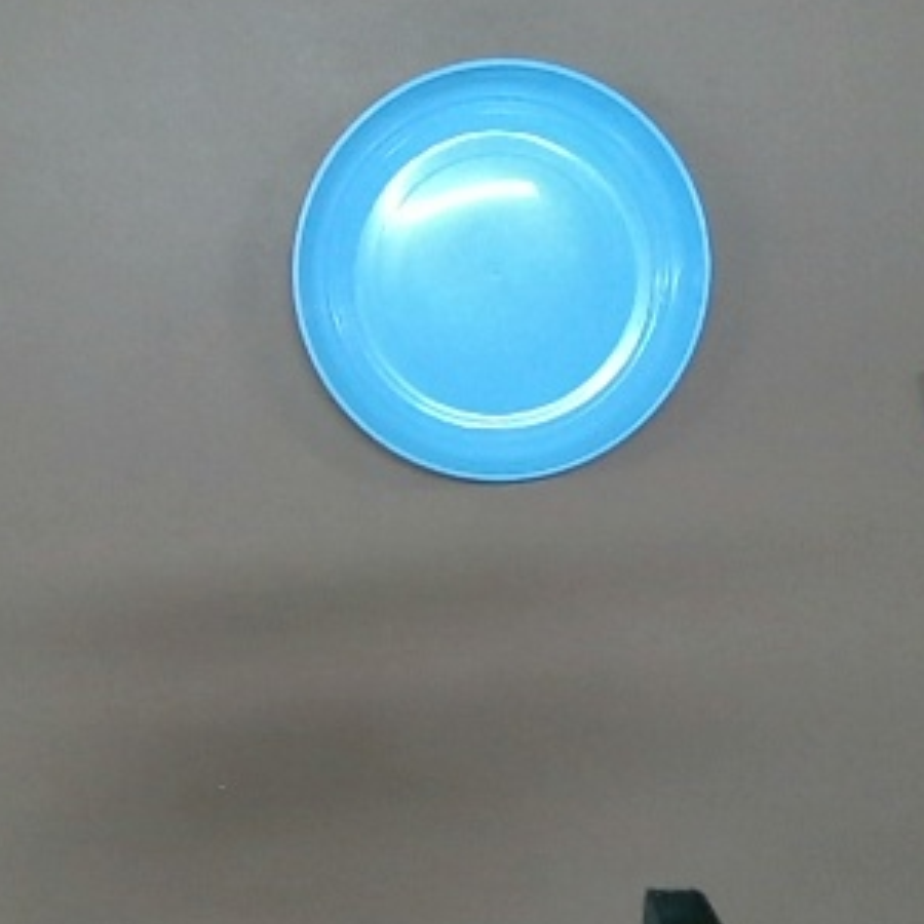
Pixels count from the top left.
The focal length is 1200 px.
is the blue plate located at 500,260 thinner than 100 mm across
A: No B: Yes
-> A
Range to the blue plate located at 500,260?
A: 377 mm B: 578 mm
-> B
